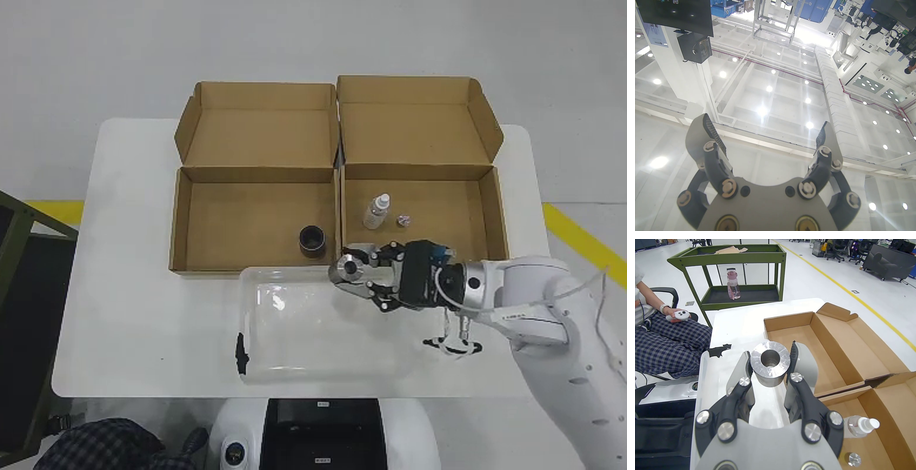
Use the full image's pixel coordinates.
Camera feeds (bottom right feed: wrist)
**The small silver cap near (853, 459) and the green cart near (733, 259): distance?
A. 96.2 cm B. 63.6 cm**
A.

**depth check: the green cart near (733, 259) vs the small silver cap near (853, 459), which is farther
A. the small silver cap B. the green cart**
B.

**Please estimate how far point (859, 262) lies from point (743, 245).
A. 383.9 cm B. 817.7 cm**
A.

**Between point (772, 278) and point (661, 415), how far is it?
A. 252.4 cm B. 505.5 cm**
A.

